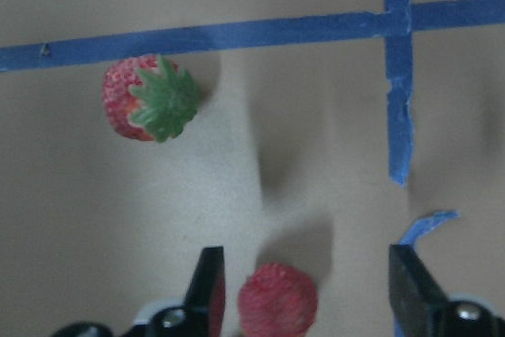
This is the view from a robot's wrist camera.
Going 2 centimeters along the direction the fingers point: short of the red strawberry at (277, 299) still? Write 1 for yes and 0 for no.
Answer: 0
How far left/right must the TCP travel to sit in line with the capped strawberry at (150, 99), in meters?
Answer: left 0.052 meters
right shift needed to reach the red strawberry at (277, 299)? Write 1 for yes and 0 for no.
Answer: 0
